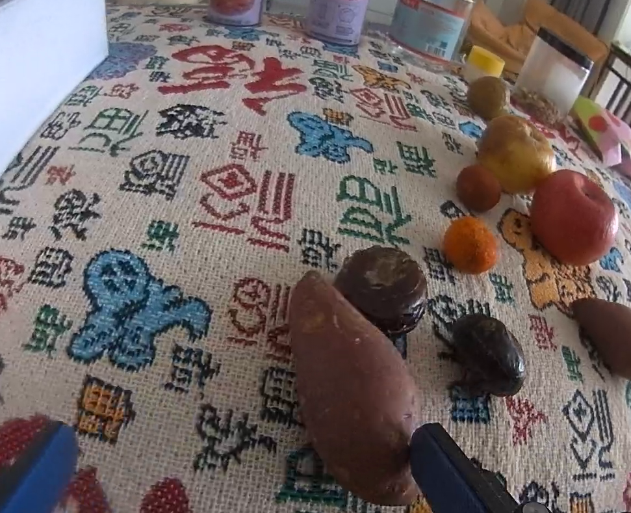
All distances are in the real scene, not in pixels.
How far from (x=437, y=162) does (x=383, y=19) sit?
2653 mm

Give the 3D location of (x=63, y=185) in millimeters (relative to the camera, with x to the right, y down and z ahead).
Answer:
(-139, -45, 192)

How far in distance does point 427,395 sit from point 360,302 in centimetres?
5.2

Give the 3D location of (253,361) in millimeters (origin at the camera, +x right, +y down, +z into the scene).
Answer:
(-24, 41, 153)

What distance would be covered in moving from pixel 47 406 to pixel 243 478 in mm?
80

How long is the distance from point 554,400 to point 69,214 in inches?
10.81

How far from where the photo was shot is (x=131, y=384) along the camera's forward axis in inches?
5.27

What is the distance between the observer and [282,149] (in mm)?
252

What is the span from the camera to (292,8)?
7.554ft

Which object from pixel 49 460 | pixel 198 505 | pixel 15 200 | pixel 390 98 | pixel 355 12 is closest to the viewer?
pixel 49 460

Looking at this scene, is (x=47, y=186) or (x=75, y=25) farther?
(x=75, y=25)

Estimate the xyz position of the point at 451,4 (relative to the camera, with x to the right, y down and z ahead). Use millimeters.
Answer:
(168, -290, 378)

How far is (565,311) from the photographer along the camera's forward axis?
0.225 m

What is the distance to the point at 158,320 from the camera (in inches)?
6.07

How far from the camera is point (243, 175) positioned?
8.88 inches

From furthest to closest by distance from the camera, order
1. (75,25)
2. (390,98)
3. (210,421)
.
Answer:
1. (390,98)
2. (75,25)
3. (210,421)

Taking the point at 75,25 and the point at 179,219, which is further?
the point at 75,25

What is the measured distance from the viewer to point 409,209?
243mm

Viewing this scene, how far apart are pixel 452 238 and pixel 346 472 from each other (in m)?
0.140

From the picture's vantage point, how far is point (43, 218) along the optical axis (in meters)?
0.174

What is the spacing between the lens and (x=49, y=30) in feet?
0.649

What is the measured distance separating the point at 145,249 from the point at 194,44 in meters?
0.272

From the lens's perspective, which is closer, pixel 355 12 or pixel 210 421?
pixel 210 421
